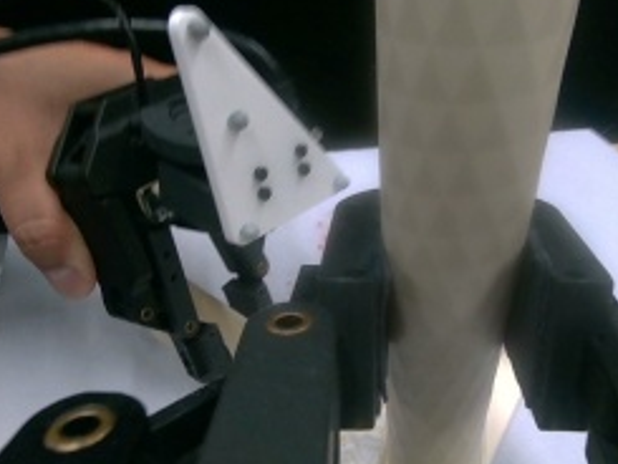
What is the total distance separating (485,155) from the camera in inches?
2.76

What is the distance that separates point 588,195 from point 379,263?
0.393 meters

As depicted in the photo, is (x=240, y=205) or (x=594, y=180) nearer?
(x=240, y=205)

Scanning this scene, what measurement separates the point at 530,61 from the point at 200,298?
0.236m

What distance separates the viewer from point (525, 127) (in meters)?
0.069

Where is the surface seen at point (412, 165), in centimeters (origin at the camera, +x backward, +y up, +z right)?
(-7.5, 0.9, 1.5)

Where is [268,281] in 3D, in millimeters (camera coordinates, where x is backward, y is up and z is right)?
(-328, -29, -22)

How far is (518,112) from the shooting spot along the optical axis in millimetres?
67

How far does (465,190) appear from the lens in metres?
0.074

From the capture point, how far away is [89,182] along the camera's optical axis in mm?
204

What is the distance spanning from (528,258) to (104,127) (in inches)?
6.53

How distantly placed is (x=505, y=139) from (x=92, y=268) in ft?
0.636

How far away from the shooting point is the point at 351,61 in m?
0.856

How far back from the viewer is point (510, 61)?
0.206ft

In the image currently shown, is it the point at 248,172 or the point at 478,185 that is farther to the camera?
the point at 248,172

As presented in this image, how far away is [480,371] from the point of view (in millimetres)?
98

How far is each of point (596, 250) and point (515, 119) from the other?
0.339 meters

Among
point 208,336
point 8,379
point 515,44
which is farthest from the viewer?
point 8,379

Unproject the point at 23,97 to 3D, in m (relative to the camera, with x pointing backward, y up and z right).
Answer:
(-0.226, 0.052, -0.107)

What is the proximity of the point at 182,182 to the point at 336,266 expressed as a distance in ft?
0.416

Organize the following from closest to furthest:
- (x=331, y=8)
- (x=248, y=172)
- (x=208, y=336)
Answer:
1. (x=248, y=172)
2. (x=208, y=336)
3. (x=331, y=8)

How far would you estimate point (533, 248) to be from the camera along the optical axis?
82 mm

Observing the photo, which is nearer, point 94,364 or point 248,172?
point 248,172
